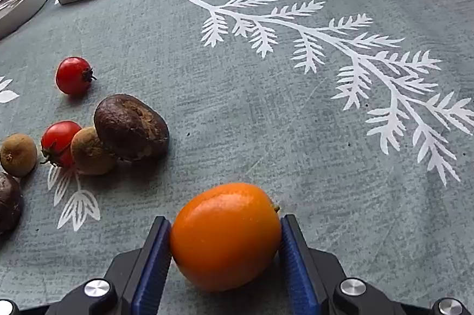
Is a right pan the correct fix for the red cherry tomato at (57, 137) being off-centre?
No
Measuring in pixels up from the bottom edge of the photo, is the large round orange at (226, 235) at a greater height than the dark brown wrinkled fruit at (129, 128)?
No
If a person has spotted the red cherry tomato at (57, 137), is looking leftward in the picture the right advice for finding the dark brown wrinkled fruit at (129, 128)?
No
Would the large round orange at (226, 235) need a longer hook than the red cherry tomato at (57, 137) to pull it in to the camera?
No
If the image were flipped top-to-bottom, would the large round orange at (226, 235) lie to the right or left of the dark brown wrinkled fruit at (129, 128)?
Right
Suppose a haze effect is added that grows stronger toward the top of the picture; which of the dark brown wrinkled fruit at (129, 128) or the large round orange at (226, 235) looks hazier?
The dark brown wrinkled fruit
